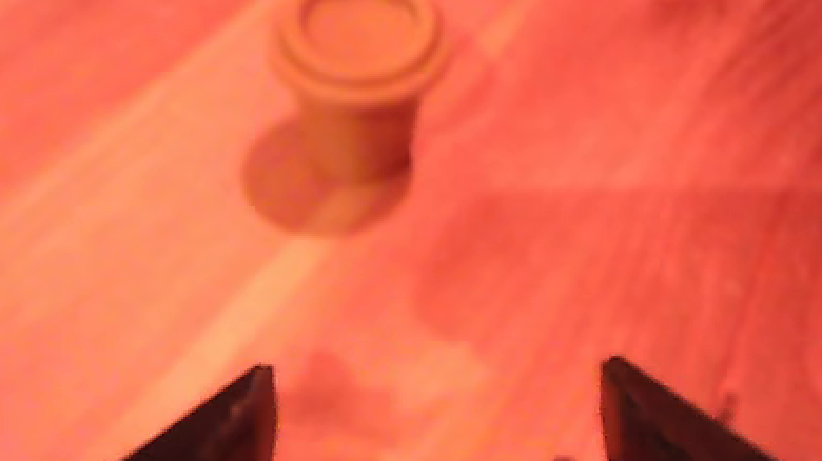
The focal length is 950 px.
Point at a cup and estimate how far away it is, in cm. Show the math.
Position in the image: (359, 45)
Edges: (273, 48), (419, 102)
Size in the image = √((419 - 273)² + (102 - 48)²) = 156 px
True size ≈ 2.6 cm
Distance = focal length · true size / size in the image = 950 · 2.6 / 156 = 15.8 cm
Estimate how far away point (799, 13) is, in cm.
21.4
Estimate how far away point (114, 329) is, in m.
0.15
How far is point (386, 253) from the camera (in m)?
0.17
